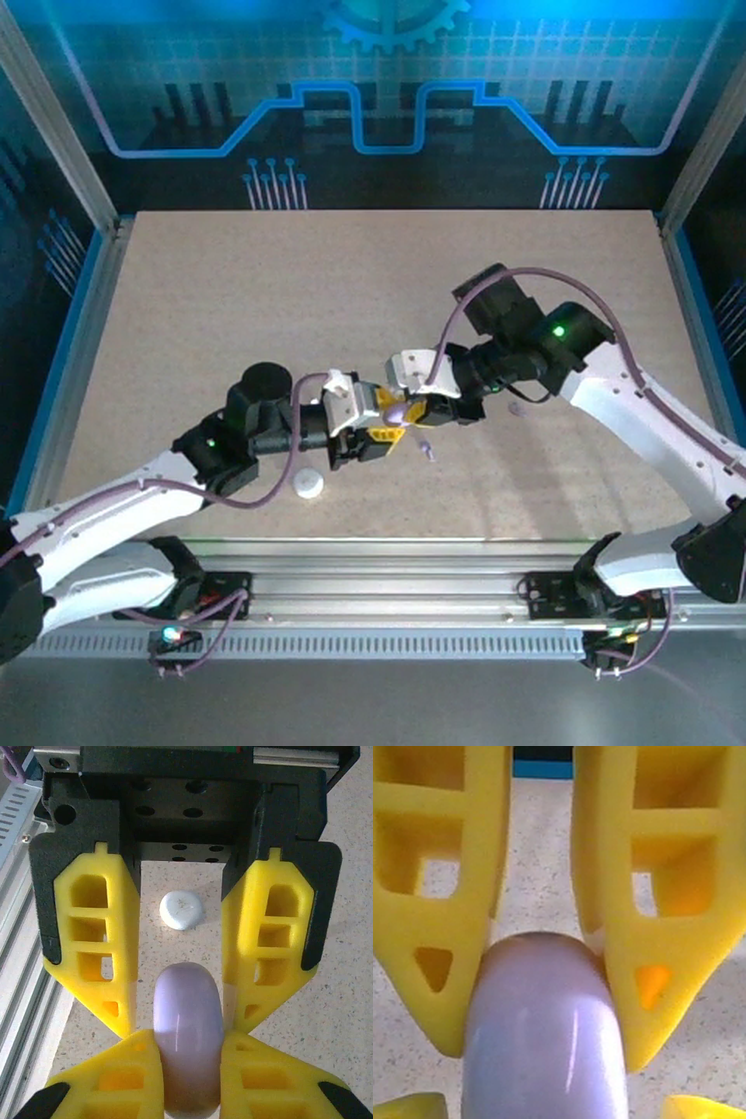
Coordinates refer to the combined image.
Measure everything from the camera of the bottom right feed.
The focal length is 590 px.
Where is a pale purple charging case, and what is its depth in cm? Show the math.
Location: (545, 1047)
Edges: (461, 1102), (627, 1102)
Apparent size = 627 − 461 = 166 px
Real size ≈ 1.9 cm
Depth = focal length × real size ÷ apparent size = 590 × 1.9 ÷ 166 = 6.8 cm
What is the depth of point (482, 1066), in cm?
6.7
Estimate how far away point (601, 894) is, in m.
0.07
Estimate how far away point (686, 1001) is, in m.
0.08
